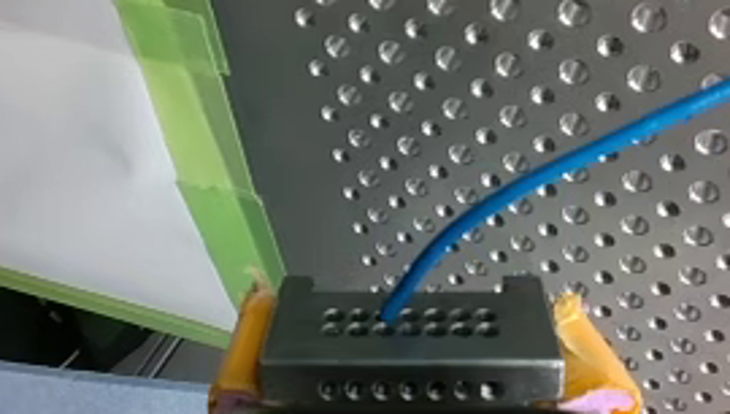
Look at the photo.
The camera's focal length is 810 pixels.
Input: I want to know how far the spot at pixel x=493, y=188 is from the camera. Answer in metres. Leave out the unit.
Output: 0.290
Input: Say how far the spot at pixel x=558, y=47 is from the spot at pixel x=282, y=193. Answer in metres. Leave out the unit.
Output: 0.148
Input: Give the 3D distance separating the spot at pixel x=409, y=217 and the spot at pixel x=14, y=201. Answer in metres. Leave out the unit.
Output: 0.261
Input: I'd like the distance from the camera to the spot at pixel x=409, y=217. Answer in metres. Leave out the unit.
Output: 0.322
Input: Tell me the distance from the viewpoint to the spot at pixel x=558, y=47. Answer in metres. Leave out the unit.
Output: 0.238
